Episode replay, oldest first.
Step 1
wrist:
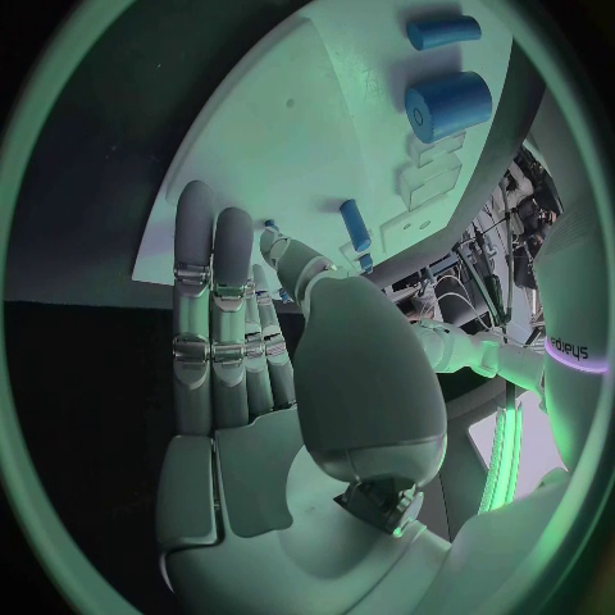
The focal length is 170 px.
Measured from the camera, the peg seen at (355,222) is 14.0 centimeters away.
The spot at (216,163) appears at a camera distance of 8.1 centimeters.
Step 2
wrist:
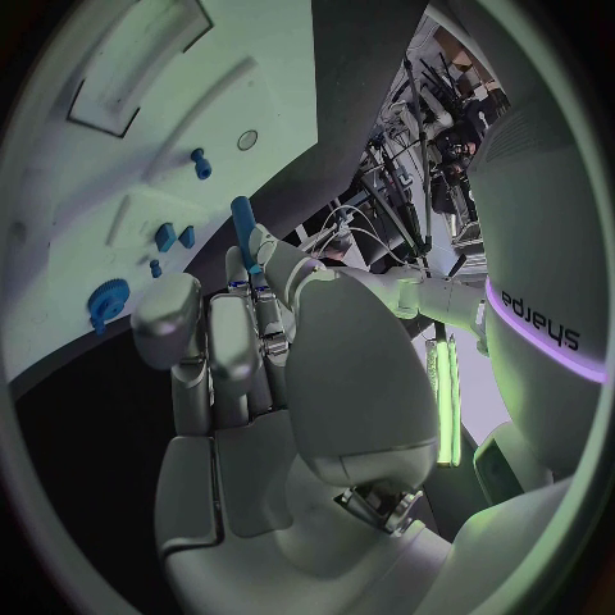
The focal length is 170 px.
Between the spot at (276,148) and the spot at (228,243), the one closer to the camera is the spot at (276,148).
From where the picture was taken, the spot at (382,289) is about 40.7 centimeters away.
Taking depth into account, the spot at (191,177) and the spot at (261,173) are 10.7 centimeters apart.
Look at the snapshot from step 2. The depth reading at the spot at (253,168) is 18.7 centimeters.
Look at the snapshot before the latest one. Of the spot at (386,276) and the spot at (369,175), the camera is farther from the spot at (386,276).
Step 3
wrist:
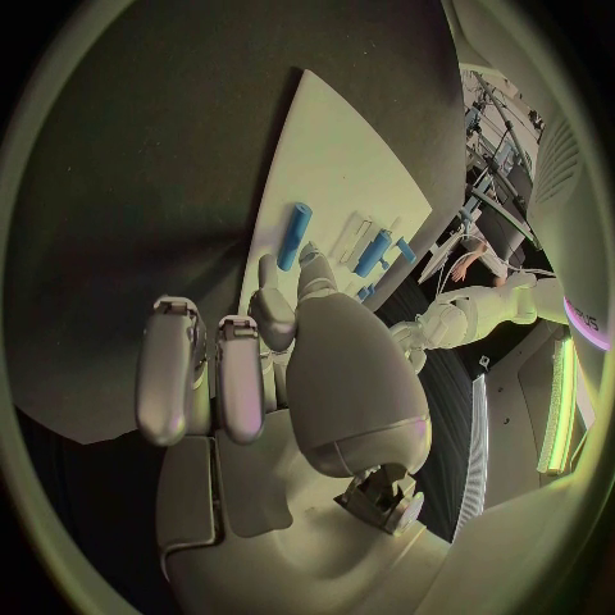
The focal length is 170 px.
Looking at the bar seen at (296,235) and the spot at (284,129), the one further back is the bar seen at (296,235).
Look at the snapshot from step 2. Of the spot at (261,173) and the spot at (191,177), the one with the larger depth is the spot at (261,173).
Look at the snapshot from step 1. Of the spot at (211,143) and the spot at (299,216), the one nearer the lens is the spot at (211,143).
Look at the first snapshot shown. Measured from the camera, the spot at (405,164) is 13.0 centimeters away.
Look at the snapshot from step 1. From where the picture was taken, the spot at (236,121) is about 6.6 centimeters away.
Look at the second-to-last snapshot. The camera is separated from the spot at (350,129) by 23.5 centimeters.
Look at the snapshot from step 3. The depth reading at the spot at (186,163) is 6.7 centimeters.
